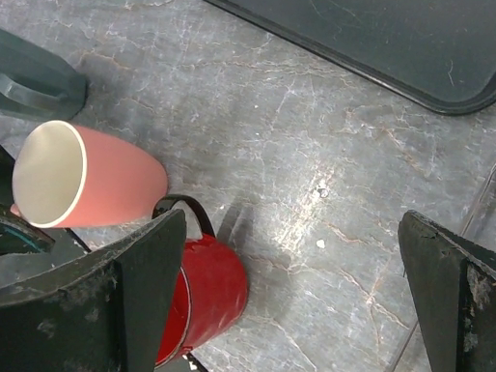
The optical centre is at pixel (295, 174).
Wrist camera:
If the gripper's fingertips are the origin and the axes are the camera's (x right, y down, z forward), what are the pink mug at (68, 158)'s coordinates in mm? (-192, -31, 172)
